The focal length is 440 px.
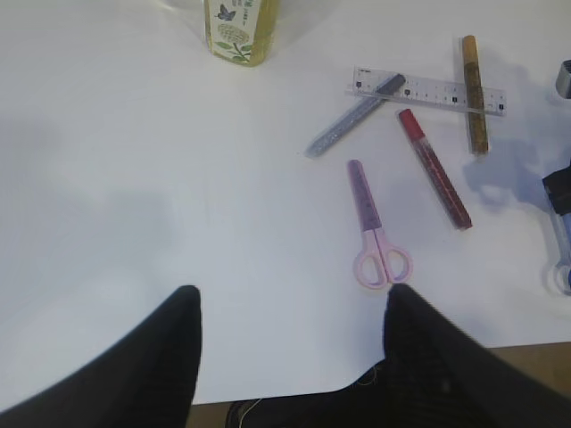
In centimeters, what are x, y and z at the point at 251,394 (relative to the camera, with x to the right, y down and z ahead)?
(-2.9, 16.1, 36.4)

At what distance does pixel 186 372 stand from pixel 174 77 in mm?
359

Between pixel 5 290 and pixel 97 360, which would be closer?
pixel 97 360

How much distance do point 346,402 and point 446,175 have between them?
0.230 meters

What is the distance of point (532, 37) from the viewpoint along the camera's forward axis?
487mm

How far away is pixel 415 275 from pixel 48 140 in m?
0.350

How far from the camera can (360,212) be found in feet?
1.344

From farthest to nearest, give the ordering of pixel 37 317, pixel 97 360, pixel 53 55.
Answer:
pixel 53 55 > pixel 37 317 > pixel 97 360

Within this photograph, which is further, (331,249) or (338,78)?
(338,78)

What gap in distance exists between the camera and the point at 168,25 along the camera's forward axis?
42.8 cm

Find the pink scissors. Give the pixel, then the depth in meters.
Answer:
[375, 241], 0.405 meters

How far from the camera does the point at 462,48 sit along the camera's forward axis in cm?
47.0

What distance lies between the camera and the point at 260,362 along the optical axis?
37.0 cm

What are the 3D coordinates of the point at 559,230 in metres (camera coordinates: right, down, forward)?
(0.271, 0.031, 0.438)

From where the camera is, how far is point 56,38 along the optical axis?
1.343 ft

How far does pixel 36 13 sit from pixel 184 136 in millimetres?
181

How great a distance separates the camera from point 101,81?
1.333 feet

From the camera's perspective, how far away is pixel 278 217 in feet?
1.314
